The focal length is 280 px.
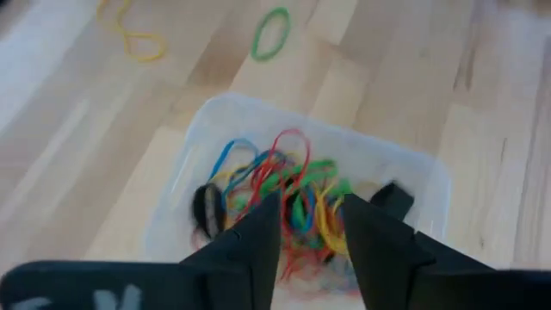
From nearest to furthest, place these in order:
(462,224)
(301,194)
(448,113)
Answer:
(301,194) < (462,224) < (448,113)

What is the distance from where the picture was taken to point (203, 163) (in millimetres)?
280

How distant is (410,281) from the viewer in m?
0.060

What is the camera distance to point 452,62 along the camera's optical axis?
0.327 meters

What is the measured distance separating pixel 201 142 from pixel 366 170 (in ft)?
0.564

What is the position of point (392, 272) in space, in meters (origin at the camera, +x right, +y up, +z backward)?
(0.028, -0.028, -0.068)

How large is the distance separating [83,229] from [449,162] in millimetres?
369

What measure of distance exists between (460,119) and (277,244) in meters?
0.300

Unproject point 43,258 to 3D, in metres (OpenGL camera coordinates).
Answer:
(-0.211, -0.091, -0.249)

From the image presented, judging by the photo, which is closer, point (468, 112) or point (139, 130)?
point (139, 130)

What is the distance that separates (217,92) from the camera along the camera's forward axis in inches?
11.94

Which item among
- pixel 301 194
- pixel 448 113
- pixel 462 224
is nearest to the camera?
pixel 301 194

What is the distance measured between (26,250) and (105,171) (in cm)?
9.4

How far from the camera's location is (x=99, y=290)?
0.036 m

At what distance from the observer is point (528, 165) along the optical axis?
294mm

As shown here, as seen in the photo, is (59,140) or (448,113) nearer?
(59,140)

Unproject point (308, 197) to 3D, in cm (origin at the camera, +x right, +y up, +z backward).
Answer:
(2.6, -3.3, -23.5)

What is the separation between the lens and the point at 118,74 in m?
0.304

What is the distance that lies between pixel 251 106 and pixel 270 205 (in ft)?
0.728

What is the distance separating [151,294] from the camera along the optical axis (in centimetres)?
3.6

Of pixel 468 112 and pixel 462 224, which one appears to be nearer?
pixel 462 224

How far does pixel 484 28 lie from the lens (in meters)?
0.343

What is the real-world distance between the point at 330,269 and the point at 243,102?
18.8 centimetres
